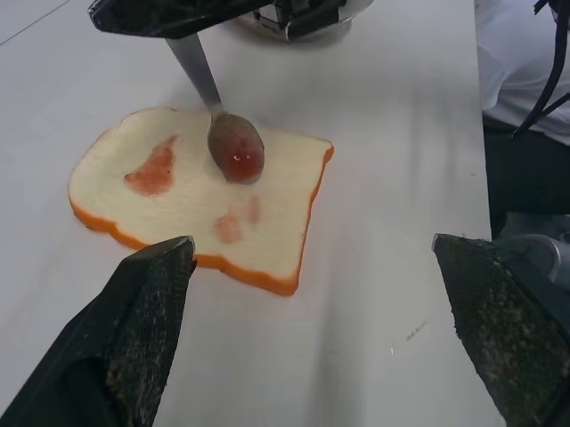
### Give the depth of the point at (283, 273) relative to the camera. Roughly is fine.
0.17 m

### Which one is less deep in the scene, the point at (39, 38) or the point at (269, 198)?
the point at (269, 198)

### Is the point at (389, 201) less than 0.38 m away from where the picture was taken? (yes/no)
yes

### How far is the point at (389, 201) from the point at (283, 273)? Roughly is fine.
0.09 m

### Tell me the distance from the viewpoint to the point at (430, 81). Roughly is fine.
0.31 m

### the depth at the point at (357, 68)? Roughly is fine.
0.31 m

